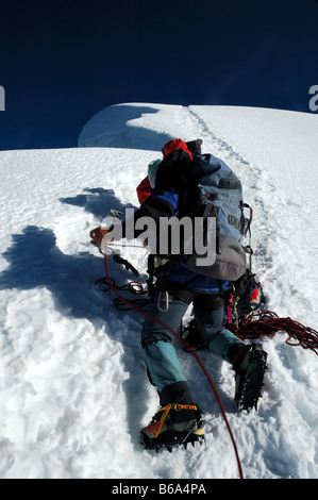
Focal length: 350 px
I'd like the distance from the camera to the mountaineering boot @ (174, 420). 4.7 ft
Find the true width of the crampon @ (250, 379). 0.4 ft
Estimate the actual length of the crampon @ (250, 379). 1.0 ft
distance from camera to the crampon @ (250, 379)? 5.3 ft
